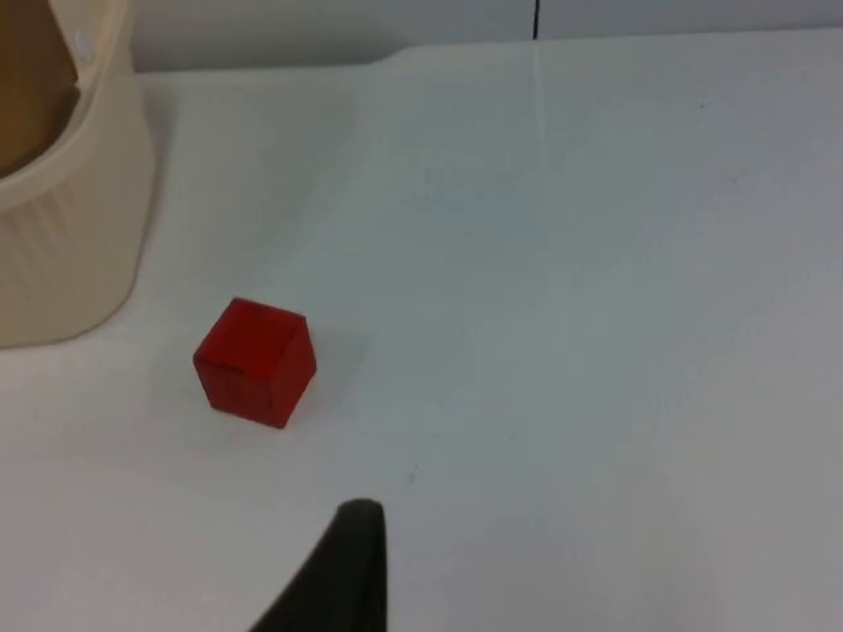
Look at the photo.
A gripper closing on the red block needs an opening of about sixty-six millimetres.
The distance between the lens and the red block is four hundred twenty-eight millimetres.
